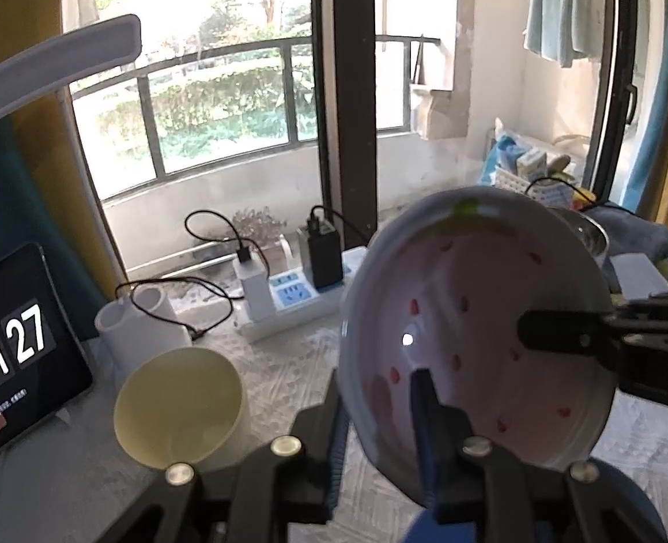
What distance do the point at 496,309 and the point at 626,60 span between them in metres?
1.023

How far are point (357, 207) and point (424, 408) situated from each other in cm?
47.5

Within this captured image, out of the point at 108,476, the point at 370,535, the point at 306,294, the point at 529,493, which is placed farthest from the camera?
the point at 306,294

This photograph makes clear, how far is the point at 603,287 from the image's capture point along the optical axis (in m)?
0.116

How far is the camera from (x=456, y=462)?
0.230 ft

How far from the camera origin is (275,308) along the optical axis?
1.237 feet

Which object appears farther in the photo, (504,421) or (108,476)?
(108,476)

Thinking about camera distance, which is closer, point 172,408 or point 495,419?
point 495,419

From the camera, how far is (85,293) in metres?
0.338

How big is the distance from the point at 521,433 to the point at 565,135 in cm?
240.4

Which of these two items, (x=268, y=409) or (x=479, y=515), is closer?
(x=479, y=515)

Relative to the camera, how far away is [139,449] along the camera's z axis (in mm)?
220

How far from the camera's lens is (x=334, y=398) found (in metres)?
0.099

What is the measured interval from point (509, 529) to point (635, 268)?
370 mm

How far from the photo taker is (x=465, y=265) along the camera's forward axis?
151 millimetres

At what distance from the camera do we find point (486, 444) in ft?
0.236

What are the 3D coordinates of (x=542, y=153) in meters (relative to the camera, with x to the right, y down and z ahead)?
(0.272, -0.165, 0.395)

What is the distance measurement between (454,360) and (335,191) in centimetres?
42.4

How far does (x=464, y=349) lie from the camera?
0.153 m

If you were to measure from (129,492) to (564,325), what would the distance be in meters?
0.345

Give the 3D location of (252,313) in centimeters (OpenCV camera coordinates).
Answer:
(-8.7, 4.3, 36.5)

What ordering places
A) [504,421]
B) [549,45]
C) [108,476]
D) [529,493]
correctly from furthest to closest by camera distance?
[549,45] > [108,476] > [504,421] > [529,493]

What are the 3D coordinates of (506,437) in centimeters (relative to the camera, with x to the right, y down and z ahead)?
(7.5, 7.4, 13.1)
